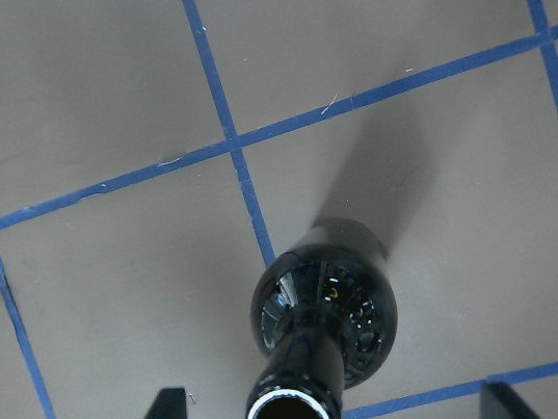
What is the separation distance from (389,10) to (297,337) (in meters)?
0.279

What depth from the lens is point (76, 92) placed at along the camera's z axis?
430 mm

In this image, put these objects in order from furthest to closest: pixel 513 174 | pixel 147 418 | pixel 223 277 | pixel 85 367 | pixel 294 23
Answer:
pixel 85 367, pixel 223 277, pixel 294 23, pixel 513 174, pixel 147 418

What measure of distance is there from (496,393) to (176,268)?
1.078 ft

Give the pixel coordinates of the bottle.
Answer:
[322,328]

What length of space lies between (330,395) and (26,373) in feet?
1.347

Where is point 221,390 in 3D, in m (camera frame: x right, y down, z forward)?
(-0.050, 0.160, 0.425)

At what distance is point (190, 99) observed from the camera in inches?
16.08

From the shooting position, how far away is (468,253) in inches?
14.63

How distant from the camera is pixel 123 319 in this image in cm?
44.0

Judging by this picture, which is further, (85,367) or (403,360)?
(85,367)

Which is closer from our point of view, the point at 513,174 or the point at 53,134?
the point at 513,174

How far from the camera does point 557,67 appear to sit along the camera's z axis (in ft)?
1.137

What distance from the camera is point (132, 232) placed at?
430mm

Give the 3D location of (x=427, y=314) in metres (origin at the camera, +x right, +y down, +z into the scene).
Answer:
(0.120, 0.085, 0.382)

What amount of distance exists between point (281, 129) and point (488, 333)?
0.233 m

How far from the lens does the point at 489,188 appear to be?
0.364 meters

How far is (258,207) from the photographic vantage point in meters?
0.404
